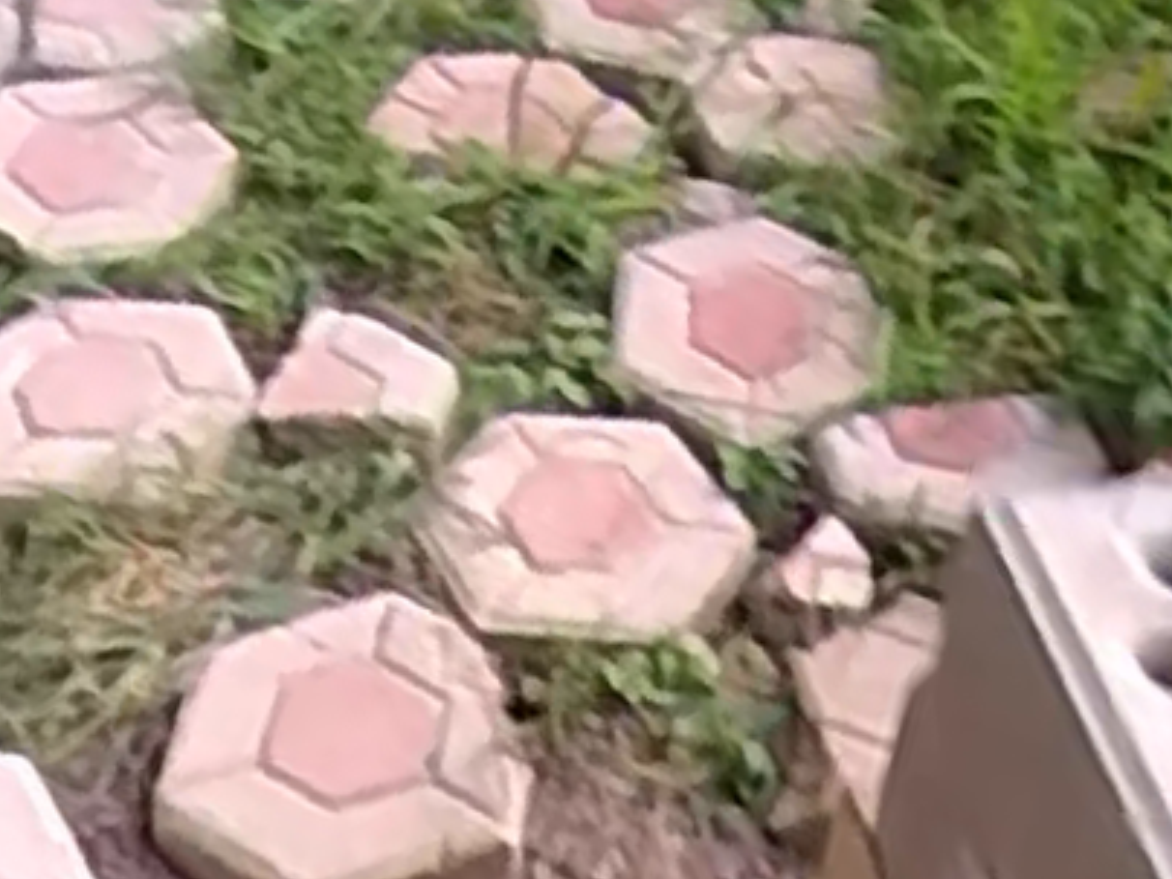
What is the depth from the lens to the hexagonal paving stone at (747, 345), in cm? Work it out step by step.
Edges: (612, 332), (881, 332)
Real size parallel to the image plane ≈ 19.6 cm
Size in the image = 881 - 612 = 269 px
Focal length ≈ 1930 px
Depth = focal length * real size / size in the image = 1930 * 19.6 / 269 = 140.6 cm
